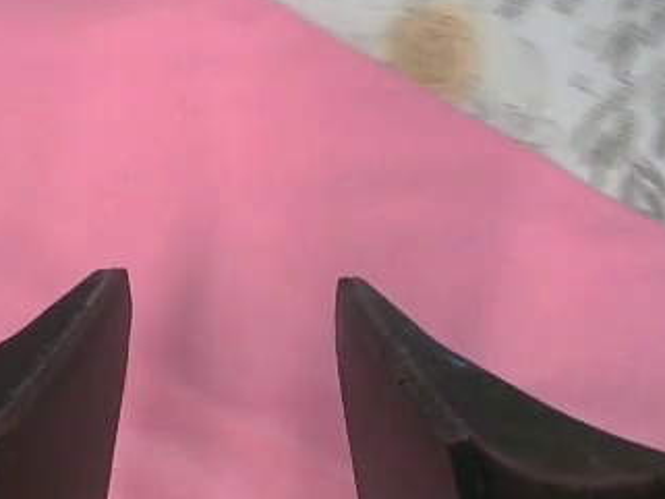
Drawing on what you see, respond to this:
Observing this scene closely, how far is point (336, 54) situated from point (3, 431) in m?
0.185

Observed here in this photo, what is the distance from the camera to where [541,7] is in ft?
0.813

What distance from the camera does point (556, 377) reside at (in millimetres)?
273

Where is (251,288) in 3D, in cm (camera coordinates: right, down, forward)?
(-2.5, 1.2, 25.3)

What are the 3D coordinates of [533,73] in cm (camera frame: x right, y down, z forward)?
(6.0, -5.4, 25.2)

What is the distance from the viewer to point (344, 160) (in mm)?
249

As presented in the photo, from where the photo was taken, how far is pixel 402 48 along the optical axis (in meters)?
0.245

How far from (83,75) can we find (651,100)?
0.566 ft

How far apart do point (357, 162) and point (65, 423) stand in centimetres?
16.3

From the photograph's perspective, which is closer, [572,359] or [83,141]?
[83,141]

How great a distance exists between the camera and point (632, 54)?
25.5 centimetres

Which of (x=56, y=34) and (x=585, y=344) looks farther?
(x=585, y=344)

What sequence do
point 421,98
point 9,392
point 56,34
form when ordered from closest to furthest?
point 9,392 < point 56,34 < point 421,98

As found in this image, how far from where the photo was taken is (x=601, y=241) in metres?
0.265

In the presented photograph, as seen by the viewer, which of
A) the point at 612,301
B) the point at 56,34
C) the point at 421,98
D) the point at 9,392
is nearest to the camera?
the point at 9,392

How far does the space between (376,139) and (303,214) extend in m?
0.032

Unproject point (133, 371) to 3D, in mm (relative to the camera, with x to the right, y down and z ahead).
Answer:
(-62, 38, 249)

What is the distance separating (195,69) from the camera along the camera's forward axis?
235 mm

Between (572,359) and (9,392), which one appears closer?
(9,392)

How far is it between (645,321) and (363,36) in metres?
0.127

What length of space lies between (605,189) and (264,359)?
11.9cm

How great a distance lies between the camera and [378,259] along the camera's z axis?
25.7cm

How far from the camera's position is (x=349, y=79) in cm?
24.4
